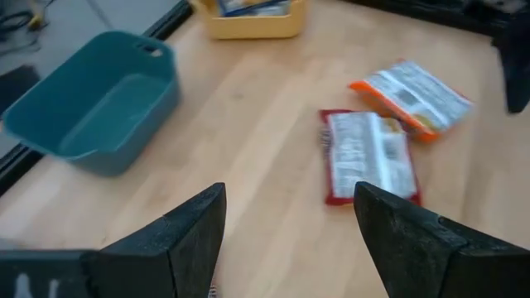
How far should you strafe to line up with the yellow tub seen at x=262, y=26? Answer in inches. Digits only. Use signs: + is right. -0.8
Would a 29 inches advance of the TCP along its approach vector fall short of the yellow tub? No
